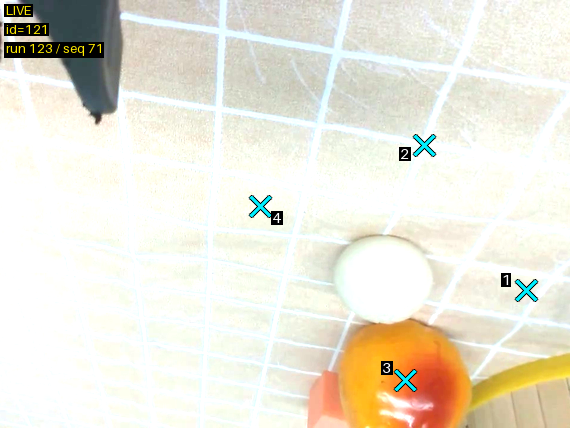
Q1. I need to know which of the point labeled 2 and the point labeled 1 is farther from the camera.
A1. The point labeled 1

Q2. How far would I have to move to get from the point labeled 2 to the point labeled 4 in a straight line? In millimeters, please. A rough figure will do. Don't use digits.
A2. Ninety-three millimetres

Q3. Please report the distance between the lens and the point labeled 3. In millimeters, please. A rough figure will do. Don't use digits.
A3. Three hundred nineteen millimetres

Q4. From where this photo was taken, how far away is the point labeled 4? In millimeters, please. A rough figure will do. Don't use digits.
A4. Two hundred ninety-six millimetres

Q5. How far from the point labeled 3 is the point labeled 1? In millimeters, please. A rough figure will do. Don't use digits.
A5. Eighty-seven millimetres

